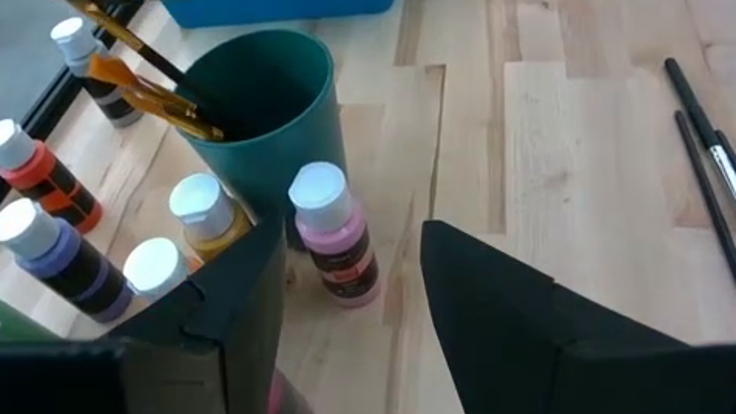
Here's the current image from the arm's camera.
Give the horizontal offset in the image from the fingertips to the teal cup at [264, 74]. (Unit: cm)

Left 3.7 centimeters

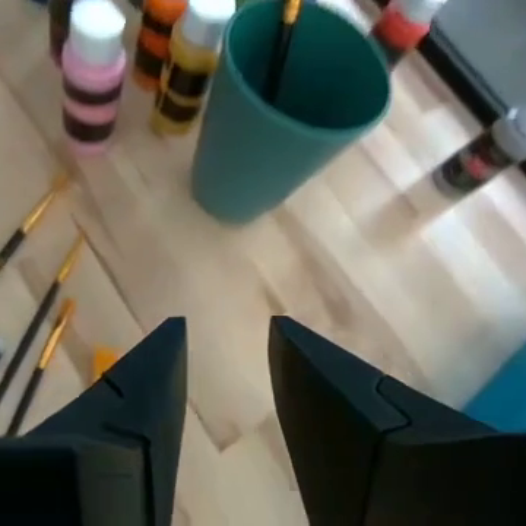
Give the horizontal offset in the image from the fingertips to the teal cup at [265, 146]. (Unit: cm)

Right 2.3 centimeters

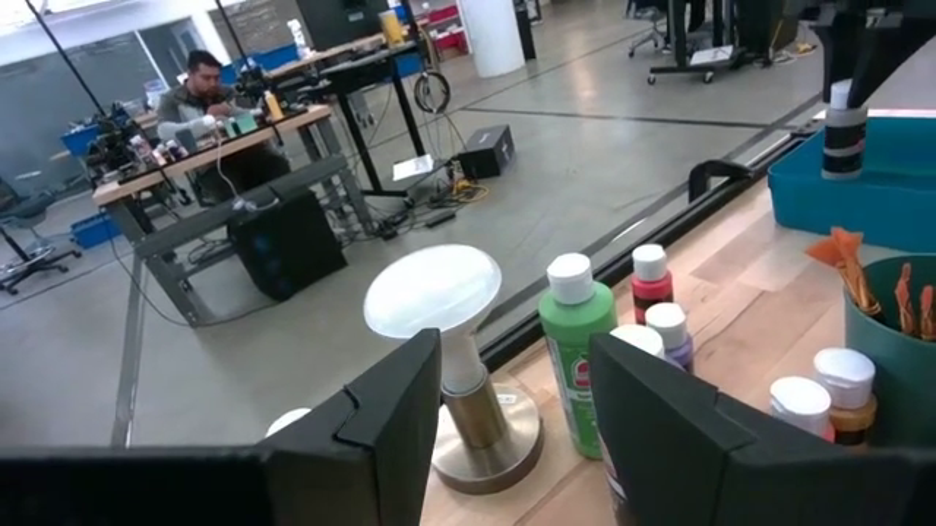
Give the horizontal offset in the image from the fingertips to the teal cup at [901, 355]. (Unit: cm)

Right 21.2 centimeters

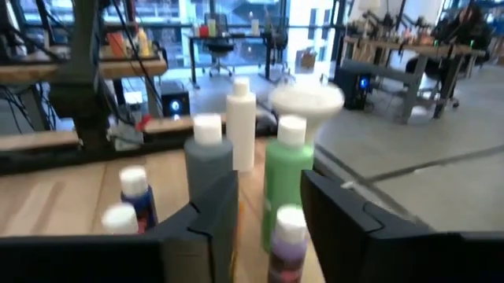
Give the horizontal offset in the image from the fingertips to the tall green bottle at [289, 154]. (Unit: cm)

Right 2.6 centimeters

